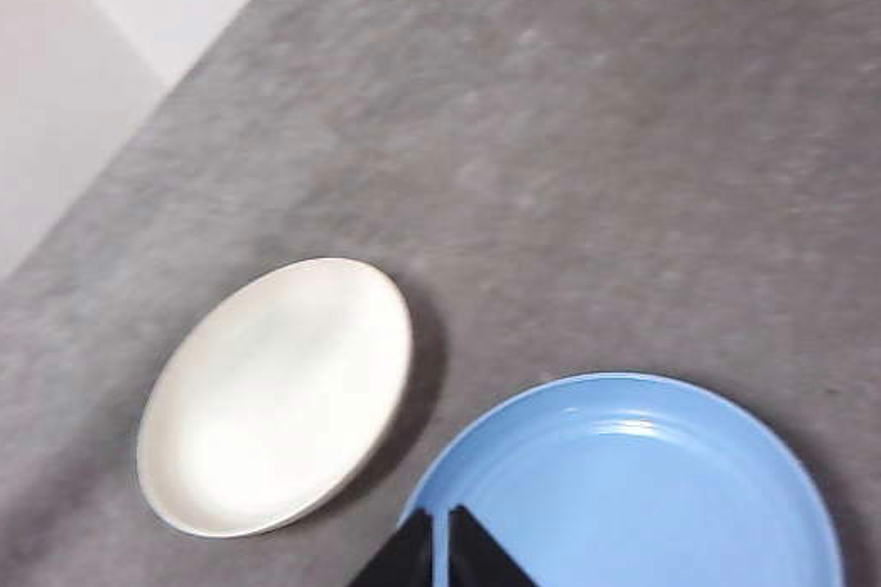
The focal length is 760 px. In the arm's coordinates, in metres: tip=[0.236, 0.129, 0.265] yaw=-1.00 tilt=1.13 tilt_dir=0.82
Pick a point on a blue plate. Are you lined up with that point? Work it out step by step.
Blue plate: at (643, 537)
Where the gripper would land if it went straight down: below the picture
Offset right in the picture: about -0.011 m
Offset up in the picture: about 0.106 m
Picture right, in the arm's axes = (cos(yaw), sin(yaw)) = (cos(-1.00), sin(-1.00)) = (0.540, -0.841)
Picture up, in the arm's axes = (-sin(yaw), cos(yaw)) = (0.841, 0.540)
Move = offset right * picture right + offset up * picture up = -0.011 * (0.540, -0.841) + 0.106 * (0.841, 0.540) = (0.083, 0.066) m
Goal = tip + move = (0.236, 0.129) + (0.083, 0.066) = (0.319, 0.195) m
Distance to move = sqrt(0.083^2 + 0.066^2) = 0.106 m
Lined up (within 0.02 m)? 0.106 >= 0.02, so no
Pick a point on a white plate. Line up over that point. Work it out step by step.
White plate: at (275, 395)
Where the gripper would land if it went straight down: below the picture
Offset right in the picture: about -0.229 m
Offset up in the picture: about 0.245 m
Picture right, in the arm's axes = (cos(yaw), sin(yaw)) = (cos(-1.00), sin(-1.00)) = (0.540, -0.841)
Picture up, in the arm's axes = (-sin(yaw), cos(yaw)) = (0.841, 0.540)
Move = offset right * picture right + offset up * picture up = -0.229 * (0.540, -0.841) + 0.245 * (0.841, 0.540) = (0.082, 0.325) m
Goal = tip + move = (0.236, 0.129) + (0.082, 0.325) = (0.318, 0.454) m
Distance to move = sqrt(0.082^2 + 0.325^2) = 0.335 m
Already lined up (within 0.02 m)? 0.335 >= 0.02, so no
